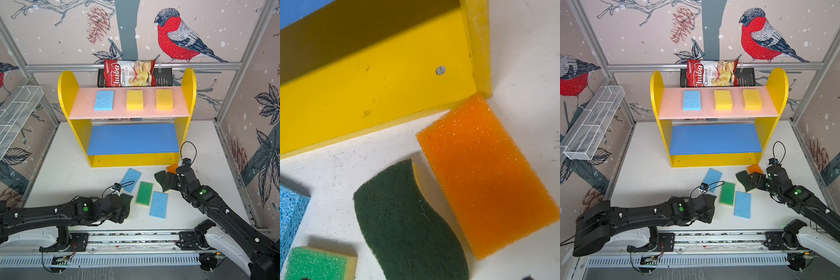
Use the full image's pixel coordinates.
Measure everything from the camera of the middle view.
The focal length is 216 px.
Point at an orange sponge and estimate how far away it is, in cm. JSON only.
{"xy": [486, 176], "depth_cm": 17.2}
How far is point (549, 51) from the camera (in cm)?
19.6
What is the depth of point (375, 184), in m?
0.201
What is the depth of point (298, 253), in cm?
21.7
